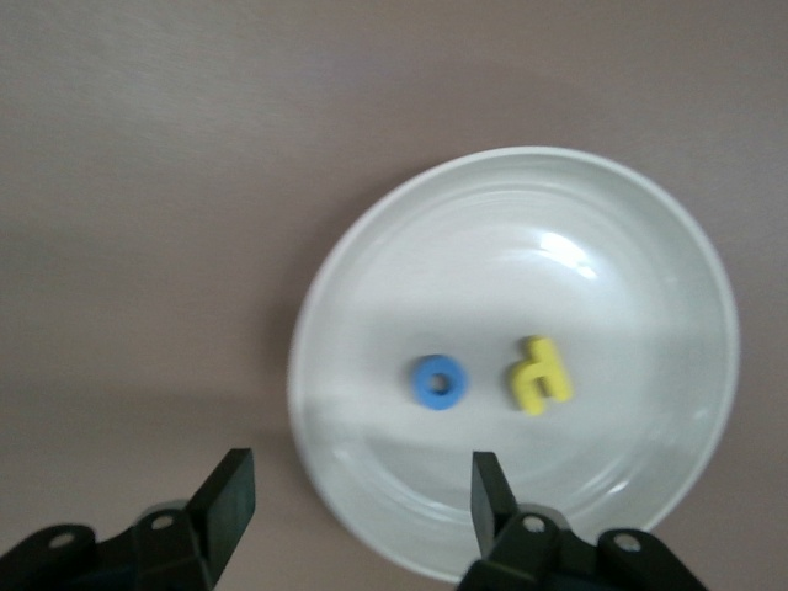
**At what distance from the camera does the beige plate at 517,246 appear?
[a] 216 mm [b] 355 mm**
[a] 216 mm

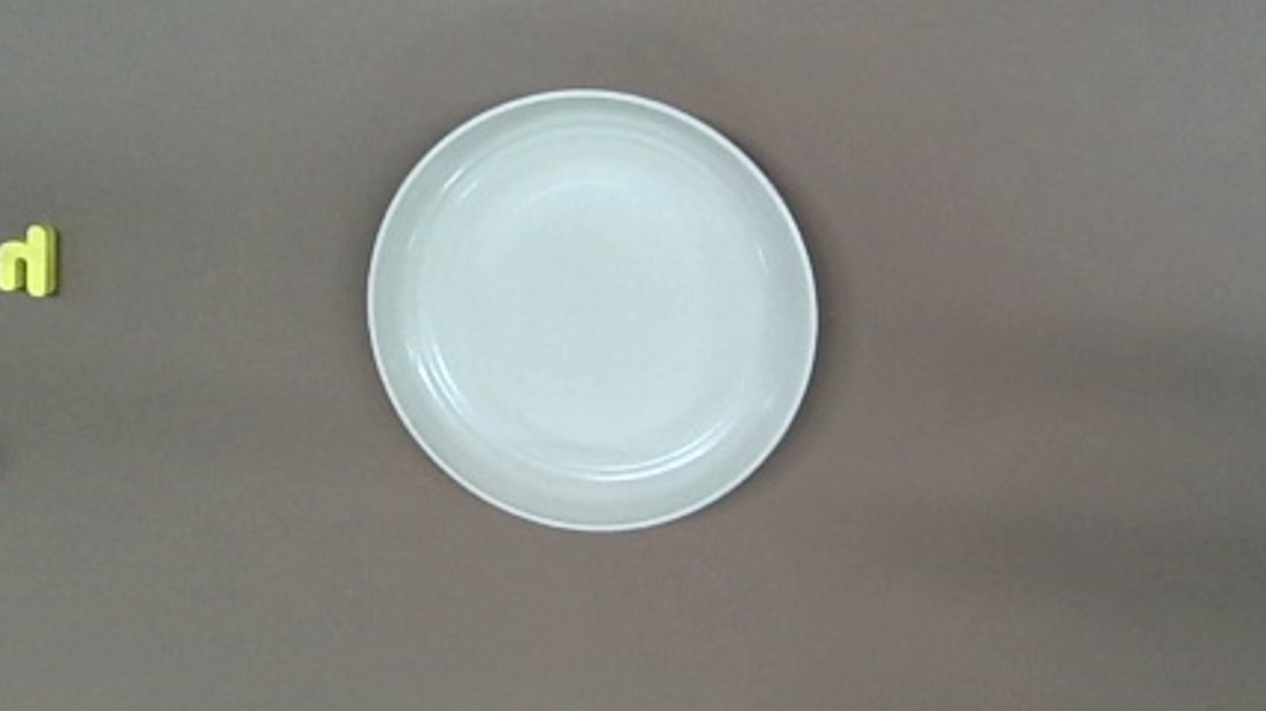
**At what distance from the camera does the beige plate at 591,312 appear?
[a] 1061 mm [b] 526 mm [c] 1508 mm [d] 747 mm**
[b] 526 mm

